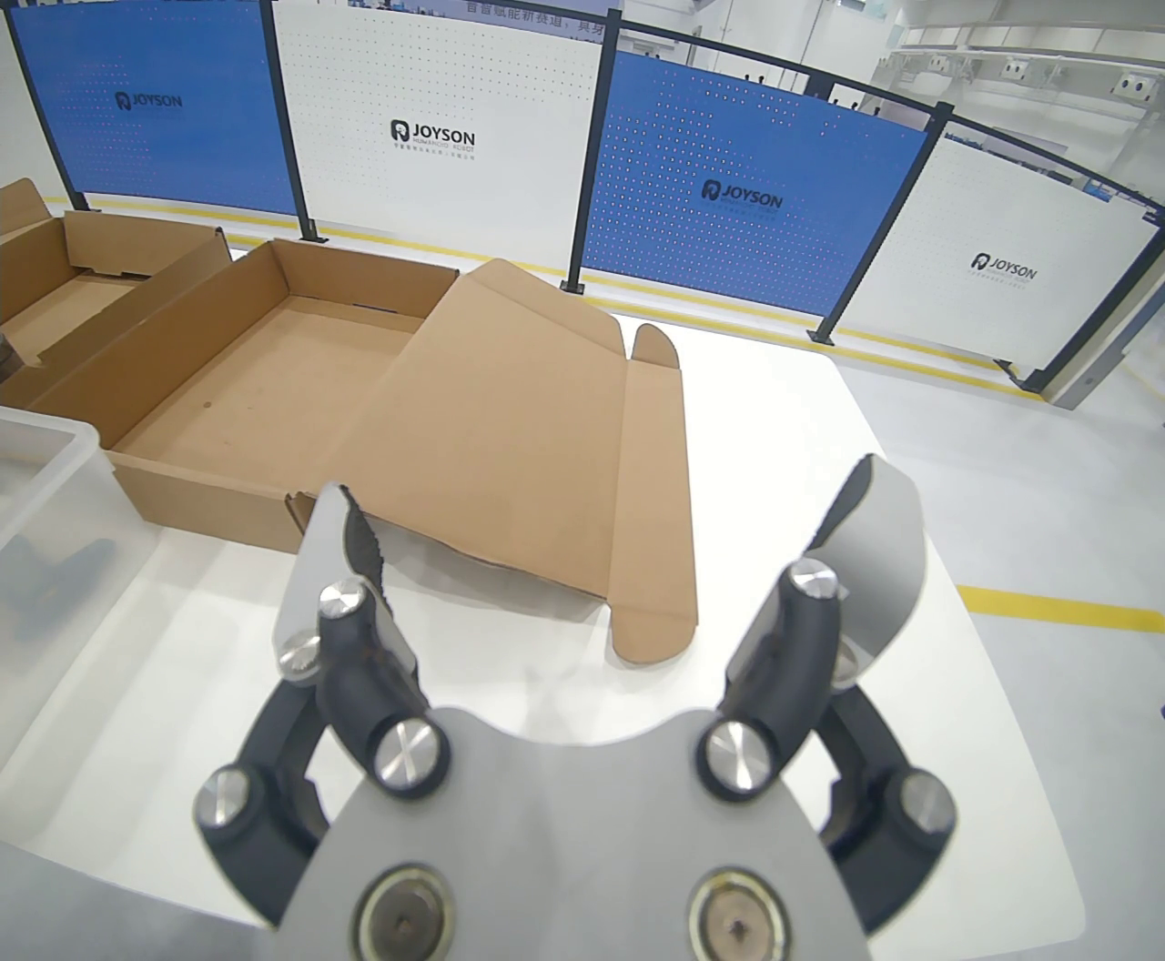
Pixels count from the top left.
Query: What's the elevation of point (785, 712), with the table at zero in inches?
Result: 8.6
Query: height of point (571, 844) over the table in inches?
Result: 8.5
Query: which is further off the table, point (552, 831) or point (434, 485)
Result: point (552, 831)
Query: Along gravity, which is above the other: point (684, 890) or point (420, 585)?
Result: point (684, 890)
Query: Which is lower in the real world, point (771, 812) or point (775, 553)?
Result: point (775, 553)
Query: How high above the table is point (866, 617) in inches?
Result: 8.5
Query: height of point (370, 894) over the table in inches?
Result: 8.5
